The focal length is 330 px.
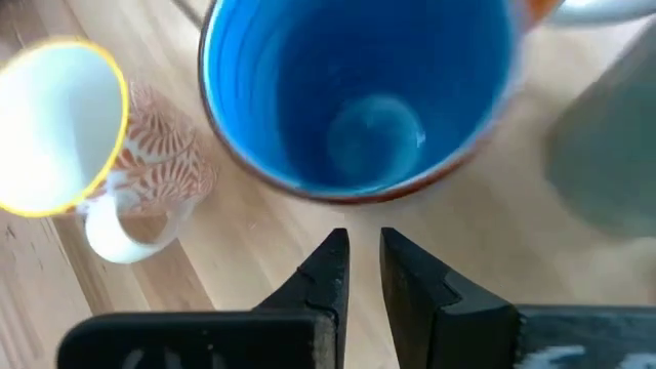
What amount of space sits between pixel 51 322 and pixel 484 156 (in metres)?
0.336

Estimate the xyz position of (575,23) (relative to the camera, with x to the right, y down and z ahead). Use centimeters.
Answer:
(10.7, -7.3, 14.8)

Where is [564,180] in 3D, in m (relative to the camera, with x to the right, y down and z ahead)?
(0.108, -0.003, 0.157)

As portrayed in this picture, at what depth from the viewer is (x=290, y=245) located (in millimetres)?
236

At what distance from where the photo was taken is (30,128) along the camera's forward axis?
0.162 metres

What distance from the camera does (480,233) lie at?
0.173 meters

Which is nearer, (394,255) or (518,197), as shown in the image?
(394,255)

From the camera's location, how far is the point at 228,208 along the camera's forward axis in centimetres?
24.8

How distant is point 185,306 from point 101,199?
0.121 m

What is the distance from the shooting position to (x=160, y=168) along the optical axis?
0.173m

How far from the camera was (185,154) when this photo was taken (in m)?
0.192

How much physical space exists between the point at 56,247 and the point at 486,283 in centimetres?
31.9

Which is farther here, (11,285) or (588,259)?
(11,285)

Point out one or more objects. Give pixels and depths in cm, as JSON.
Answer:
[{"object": "yellow-rimmed mug", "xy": [56, 129], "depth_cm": 16.2}]

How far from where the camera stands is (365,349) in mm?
216

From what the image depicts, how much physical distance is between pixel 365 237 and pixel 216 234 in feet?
0.361

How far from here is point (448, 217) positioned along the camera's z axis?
177 millimetres

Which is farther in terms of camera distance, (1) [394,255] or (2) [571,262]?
(2) [571,262]
